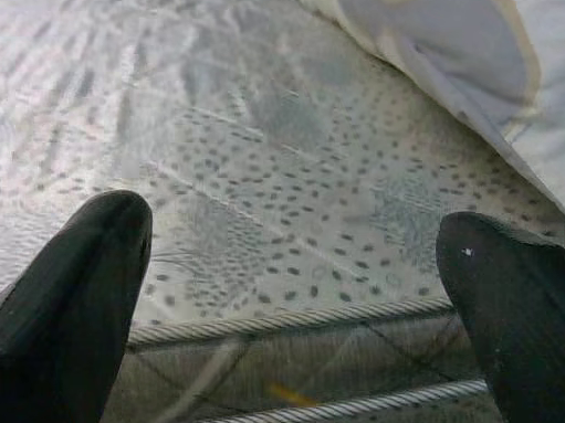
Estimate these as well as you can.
So how far away from us is point 102,233 in this picture?
Around 7.8 cm
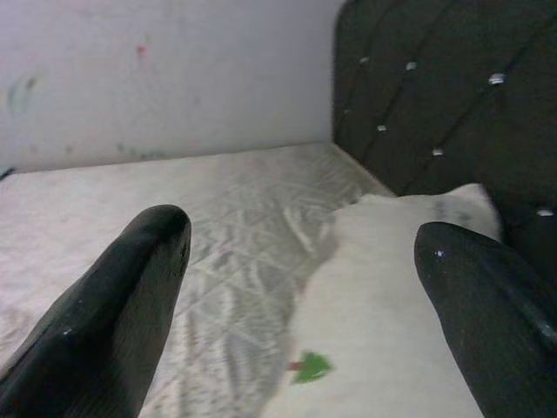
So how far away from us is point 472,380 in this picture?
Around 7.7 cm
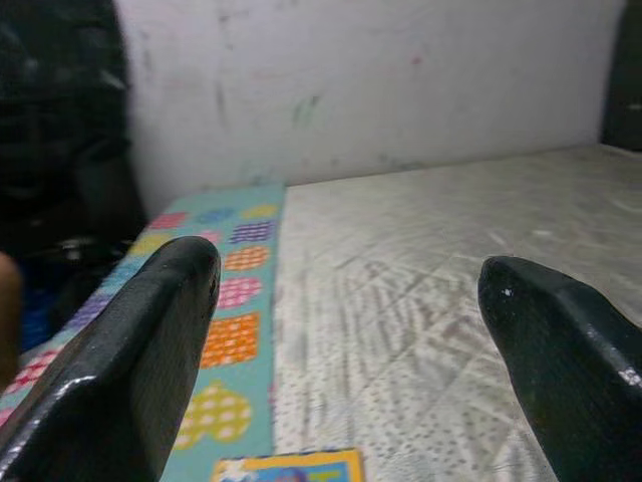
So how far away from us is point 373,400 in this picture?
Around 57.6 cm
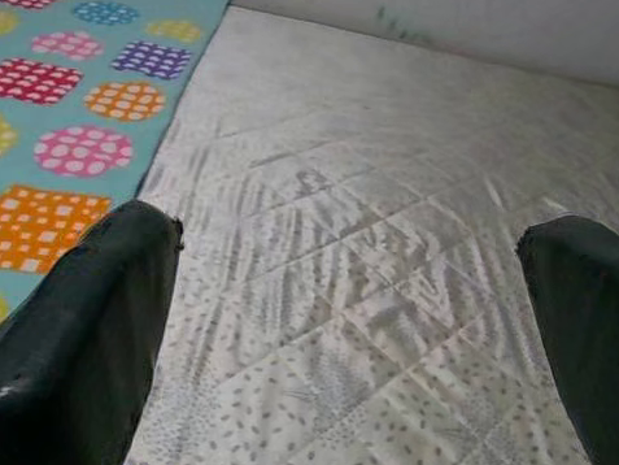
So how far away from us is point 456,100 in this picture?
Around 112.2 cm
